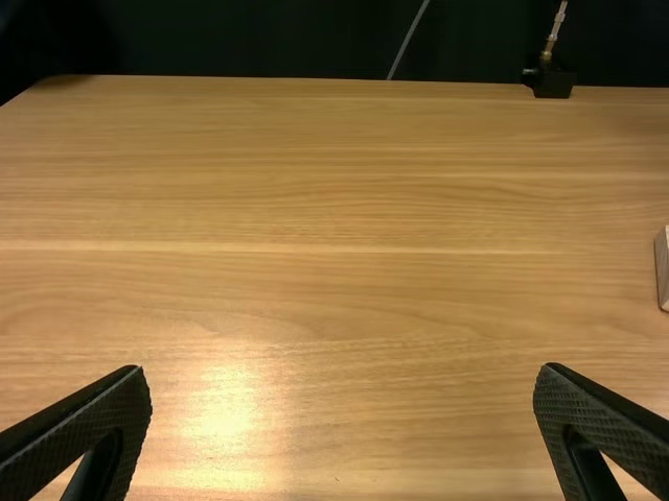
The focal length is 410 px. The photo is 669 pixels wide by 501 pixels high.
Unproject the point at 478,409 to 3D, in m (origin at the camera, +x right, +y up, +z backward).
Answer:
(0.076, -0.087, -0.220)

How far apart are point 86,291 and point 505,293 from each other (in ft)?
0.94

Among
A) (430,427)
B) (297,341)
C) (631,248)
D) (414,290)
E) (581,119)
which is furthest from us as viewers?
(581,119)

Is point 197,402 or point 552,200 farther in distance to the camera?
point 552,200

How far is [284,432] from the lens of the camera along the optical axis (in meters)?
0.21

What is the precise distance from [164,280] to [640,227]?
1.252 ft

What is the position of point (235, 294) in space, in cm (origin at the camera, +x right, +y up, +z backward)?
(-6.9, -3.1, -27.6)

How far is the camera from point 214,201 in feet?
1.16

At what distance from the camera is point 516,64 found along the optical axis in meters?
0.59

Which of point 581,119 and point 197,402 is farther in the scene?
point 581,119

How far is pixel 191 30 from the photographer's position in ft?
1.81

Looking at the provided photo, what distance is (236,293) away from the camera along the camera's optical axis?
10.92 inches

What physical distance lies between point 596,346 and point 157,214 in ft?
1.10

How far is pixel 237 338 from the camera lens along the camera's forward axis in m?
0.25

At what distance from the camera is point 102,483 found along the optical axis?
0.220 feet

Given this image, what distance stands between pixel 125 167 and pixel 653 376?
446 mm

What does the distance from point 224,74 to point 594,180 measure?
0.49 metres

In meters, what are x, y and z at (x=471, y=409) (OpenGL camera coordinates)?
(0.072, -0.087, -0.219)

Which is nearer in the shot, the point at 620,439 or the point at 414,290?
the point at 620,439

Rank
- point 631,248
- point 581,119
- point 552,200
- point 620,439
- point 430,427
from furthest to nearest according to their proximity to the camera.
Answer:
point 581,119, point 552,200, point 631,248, point 430,427, point 620,439

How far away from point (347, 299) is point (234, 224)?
0.12 m

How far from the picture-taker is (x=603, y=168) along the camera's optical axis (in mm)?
410

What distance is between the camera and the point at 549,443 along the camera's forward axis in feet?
0.24
